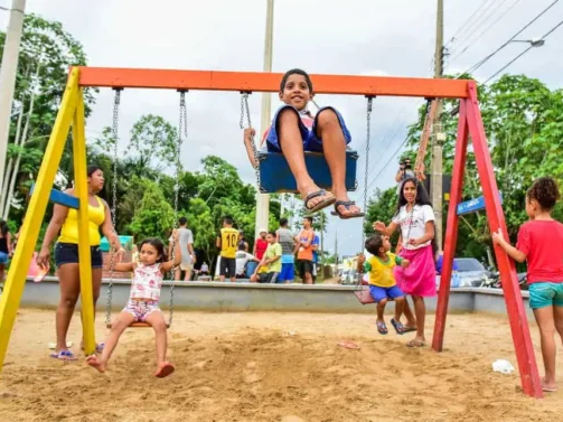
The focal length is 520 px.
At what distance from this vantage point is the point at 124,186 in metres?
28.9

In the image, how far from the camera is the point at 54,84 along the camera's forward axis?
896 inches

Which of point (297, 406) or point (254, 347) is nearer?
point (297, 406)

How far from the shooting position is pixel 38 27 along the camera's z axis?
22.2 m

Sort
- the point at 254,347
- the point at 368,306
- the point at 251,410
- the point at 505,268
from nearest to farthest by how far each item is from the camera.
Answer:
the point at 251,410 → the point at 505,268 → the point at 254,347 → the point at 368,306

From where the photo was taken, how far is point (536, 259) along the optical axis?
3.65m

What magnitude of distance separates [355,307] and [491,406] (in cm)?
556

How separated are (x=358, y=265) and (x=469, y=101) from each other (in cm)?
167

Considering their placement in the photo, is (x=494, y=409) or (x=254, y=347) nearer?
(x=494, y=409)

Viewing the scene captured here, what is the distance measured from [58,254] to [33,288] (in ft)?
15.4

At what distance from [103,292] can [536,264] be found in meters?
6.56

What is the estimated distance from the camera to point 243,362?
14.0ft

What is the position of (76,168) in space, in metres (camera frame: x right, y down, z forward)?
(-1.69, -0.35, 4.30)

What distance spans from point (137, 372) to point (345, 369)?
5.12 feet

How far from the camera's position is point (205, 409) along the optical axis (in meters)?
2.95

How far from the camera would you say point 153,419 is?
2732mm

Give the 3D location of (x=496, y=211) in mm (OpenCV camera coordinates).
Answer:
(1607, 0, 3936)

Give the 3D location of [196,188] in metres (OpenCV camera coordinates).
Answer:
(-4.30, -1.13, 26.46)

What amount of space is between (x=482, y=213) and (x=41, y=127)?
20.7 meters

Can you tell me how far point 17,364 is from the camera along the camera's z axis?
4.09 metres

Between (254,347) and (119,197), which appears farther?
(119,197)

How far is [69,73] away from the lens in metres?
4.11

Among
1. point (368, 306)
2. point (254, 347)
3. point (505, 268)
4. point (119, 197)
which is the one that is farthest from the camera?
point (119, 197)
